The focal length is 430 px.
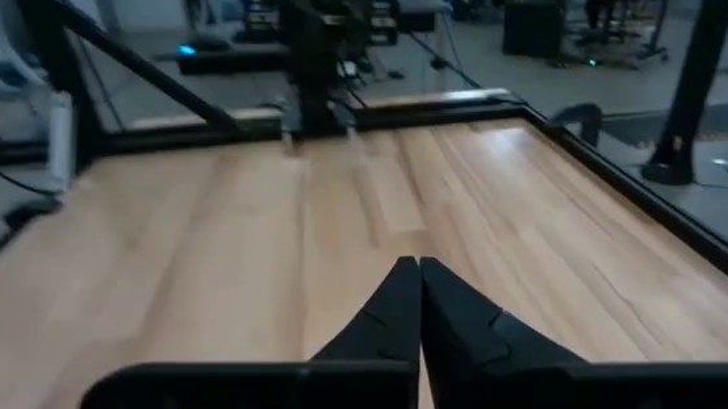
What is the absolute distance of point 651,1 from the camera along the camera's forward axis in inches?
152.60

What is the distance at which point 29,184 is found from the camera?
2.059 ft

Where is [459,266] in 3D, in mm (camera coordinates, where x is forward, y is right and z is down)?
(414, 94, 61)

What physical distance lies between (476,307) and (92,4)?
520.1 cm

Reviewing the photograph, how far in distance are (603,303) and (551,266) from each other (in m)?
0.059

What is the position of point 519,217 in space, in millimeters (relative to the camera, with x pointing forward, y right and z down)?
(477, 179, 15)

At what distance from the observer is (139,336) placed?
1.196ft

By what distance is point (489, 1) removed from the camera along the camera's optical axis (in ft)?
16.132

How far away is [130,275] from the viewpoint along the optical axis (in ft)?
1.429

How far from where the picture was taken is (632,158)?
2.324 m

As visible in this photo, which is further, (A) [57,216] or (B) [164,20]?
(B) [164,20]

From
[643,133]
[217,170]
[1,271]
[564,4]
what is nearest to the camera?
[1,271]

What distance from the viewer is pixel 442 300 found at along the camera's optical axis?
0.082m

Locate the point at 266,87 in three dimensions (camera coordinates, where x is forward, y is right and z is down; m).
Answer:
(1.142, -0.259, -0.312)

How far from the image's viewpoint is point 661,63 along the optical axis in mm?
3927

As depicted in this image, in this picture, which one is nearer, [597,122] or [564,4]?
[597,122]

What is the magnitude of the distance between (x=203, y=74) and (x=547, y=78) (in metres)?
3.423

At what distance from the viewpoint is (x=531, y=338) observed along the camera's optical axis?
0.211ft

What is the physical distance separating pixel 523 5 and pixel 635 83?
4.714 feet

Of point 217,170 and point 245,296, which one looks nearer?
point 245,296

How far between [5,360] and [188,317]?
137 millimetres

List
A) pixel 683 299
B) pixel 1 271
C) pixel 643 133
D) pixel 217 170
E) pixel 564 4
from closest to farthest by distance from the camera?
1. pixel 683 299
2. pixel 1 271
3. pixel 217 170
4. pixel 643 133
5. pixel 564 4

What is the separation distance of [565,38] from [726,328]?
5.018 meters
